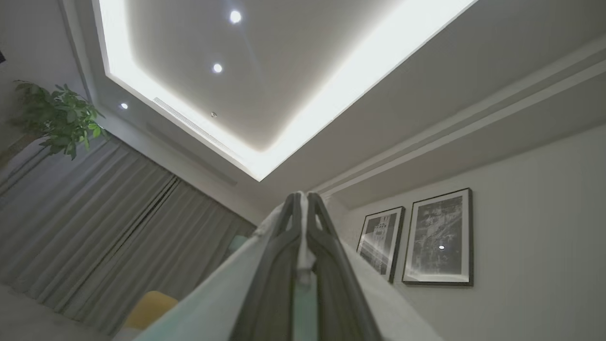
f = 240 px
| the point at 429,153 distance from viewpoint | 5.5 ft |
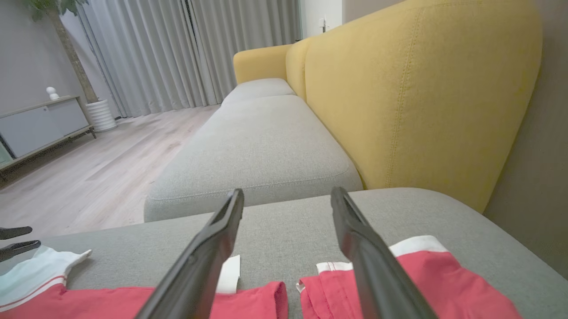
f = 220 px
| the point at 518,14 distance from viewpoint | 1.1 ft |
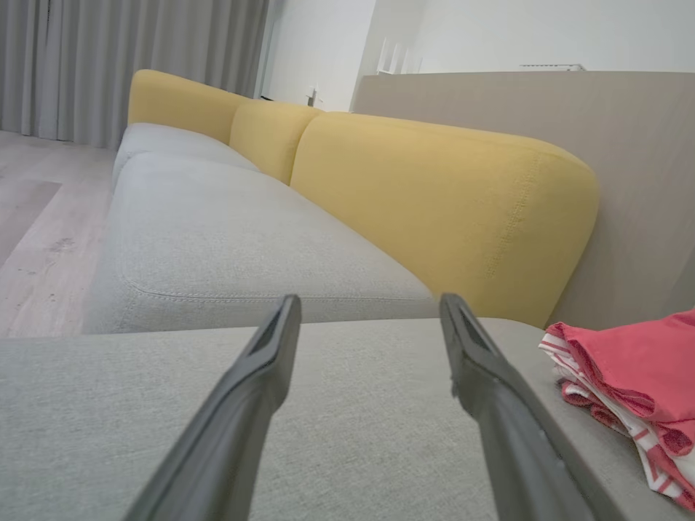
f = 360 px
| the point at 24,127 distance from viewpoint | 8.8 ft |
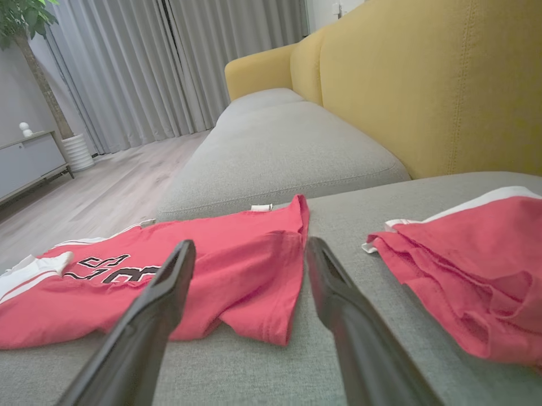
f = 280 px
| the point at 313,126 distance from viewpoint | 2.9 ft |
